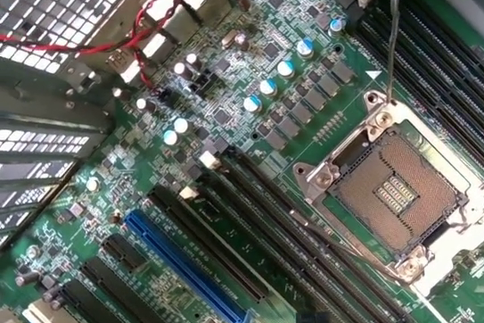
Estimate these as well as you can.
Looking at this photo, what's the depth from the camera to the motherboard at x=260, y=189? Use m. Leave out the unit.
0.203
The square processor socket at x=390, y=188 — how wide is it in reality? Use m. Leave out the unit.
0.058
